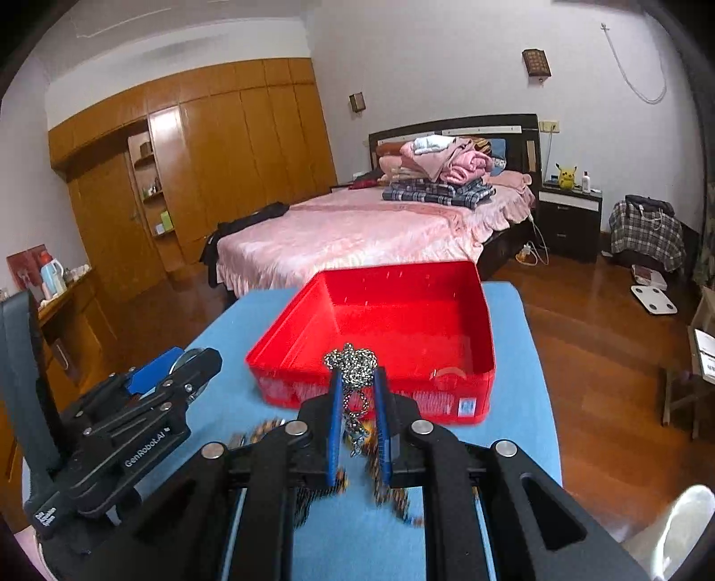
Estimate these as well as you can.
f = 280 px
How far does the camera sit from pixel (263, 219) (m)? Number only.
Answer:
1.8
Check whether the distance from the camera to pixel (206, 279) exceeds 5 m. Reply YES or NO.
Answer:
NO
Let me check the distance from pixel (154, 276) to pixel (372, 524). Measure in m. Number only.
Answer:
3.7
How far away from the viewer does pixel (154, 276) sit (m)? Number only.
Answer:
2.8
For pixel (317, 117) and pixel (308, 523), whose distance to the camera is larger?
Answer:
pixel (317, 117)
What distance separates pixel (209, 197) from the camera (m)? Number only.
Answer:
2.6
